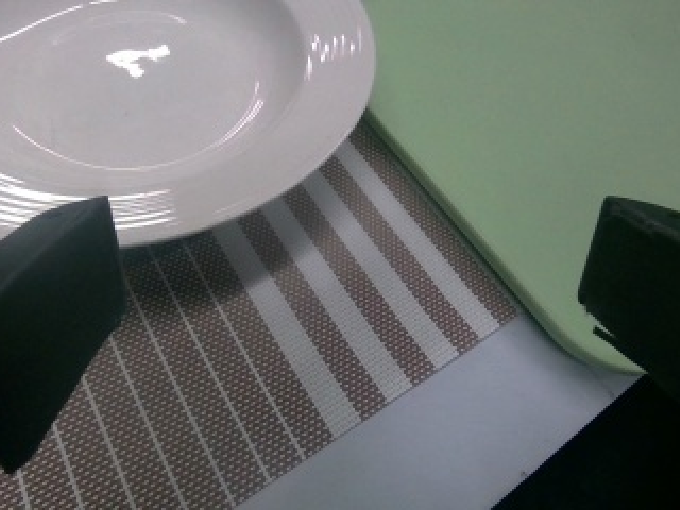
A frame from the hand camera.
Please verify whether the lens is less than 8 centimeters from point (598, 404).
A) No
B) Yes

A)

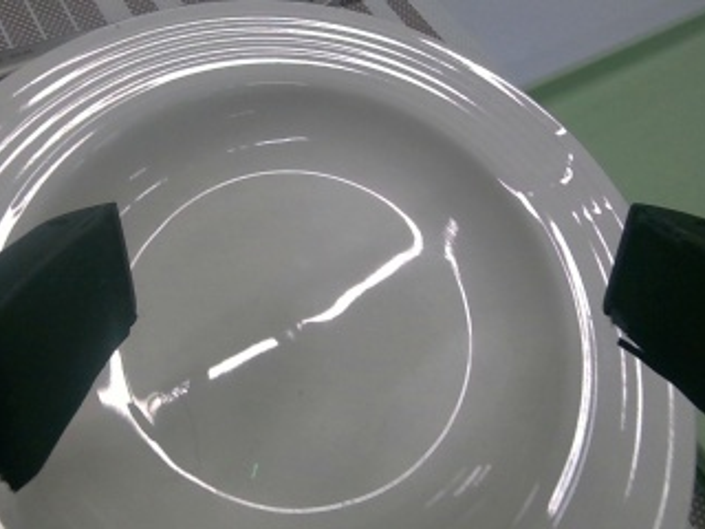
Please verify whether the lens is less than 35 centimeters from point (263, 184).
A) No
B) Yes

B)

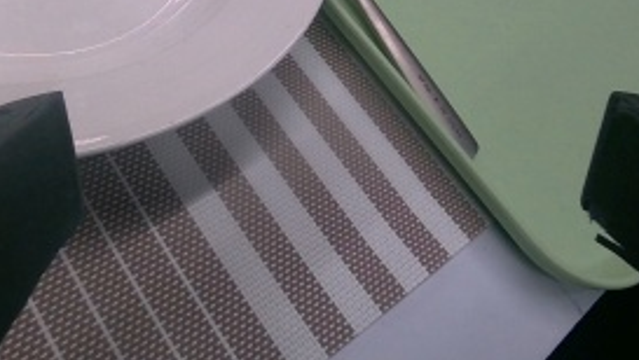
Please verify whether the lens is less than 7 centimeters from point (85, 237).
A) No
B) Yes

A)

